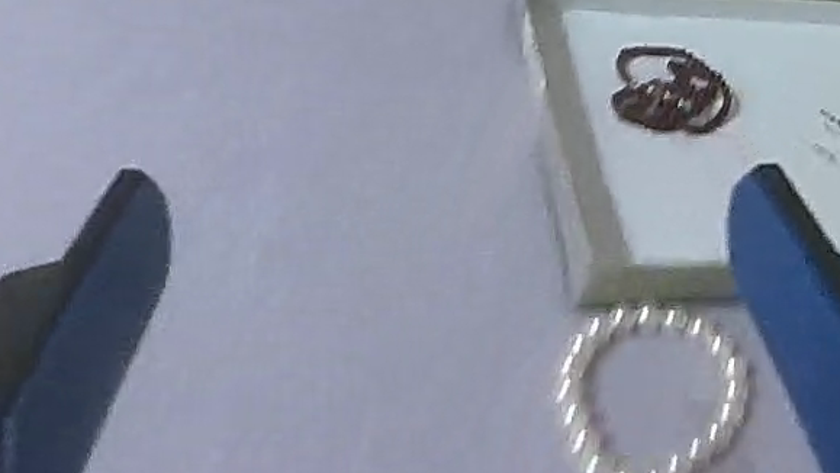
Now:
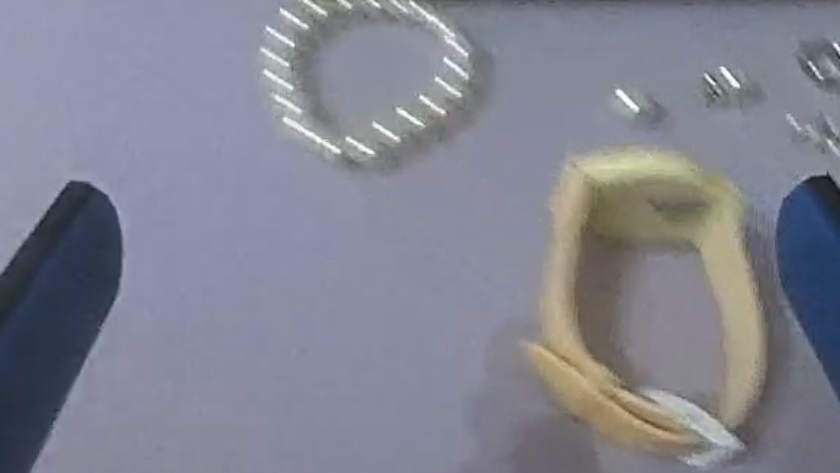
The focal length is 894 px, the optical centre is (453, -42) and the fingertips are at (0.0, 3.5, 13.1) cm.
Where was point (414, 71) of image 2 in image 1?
[688, 390]
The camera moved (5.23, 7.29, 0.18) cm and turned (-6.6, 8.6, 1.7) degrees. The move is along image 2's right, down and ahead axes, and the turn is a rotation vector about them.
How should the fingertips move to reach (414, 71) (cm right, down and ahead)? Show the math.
In image 1: (688, 390)
Lens distortion: too large to triangulate
Depth: about 28.4 cm
Right of the camera = (x - centre x) * depth / focal length = (414 - 453) * 28.4 / 894 = -1.2 cm
Down from the camera = (y - centre y) * depth / focal length = (71 - (-42)) * 28.4 / 894 = 3.6 cm
From the fingertips = (right, down, depth) - fingertips = (-1.2, 3.6, 28.4) - (0.0, 3.5, 13.1) = (-1.2, 0.1, 15.3) cm
Between the fingers? no
